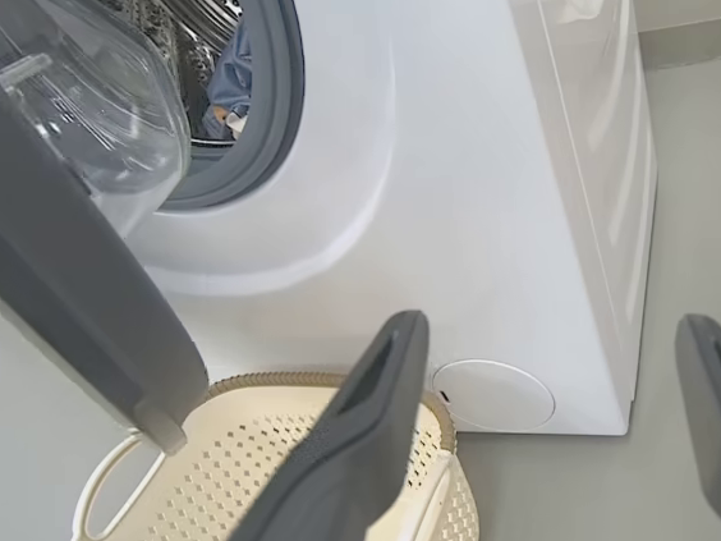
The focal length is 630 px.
What's the straight distance from pixel [547, 301] over to pixel [478, 348]?
A: 85 millimetres B: 154 millimetres
-> A
I need to know which of pixel [547, 301] and pixel [232, 501] is farther from the camera.
A: pixel [232, 501] B: pixel [547, 301]
-> A
Depth estimate for pixel [720, 296], please.
A: 576 millimetres B: 369 millimetres C: 898 millimetres
-> A
Judging by depth only, is pixel [656, 375] nearer to the viewer than pixel [370, 4]?
A: No B: Yes
-> A
